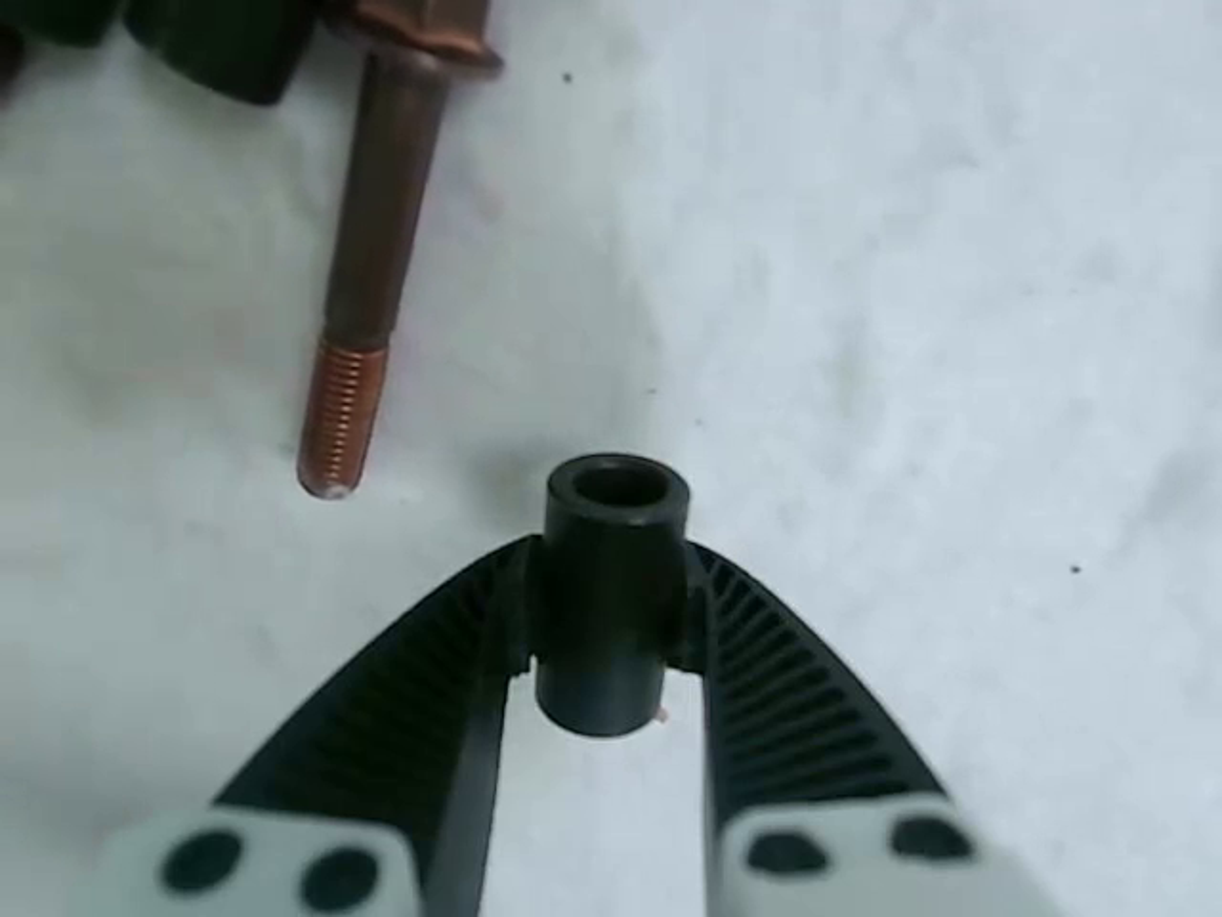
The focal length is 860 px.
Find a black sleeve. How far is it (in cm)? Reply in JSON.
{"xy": [613, 528], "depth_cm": 11.2}
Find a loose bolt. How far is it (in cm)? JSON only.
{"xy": [380, 249], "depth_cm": 11.5}
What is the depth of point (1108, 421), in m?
0.136
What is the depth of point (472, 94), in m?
0.117
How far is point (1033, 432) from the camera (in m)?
0.137
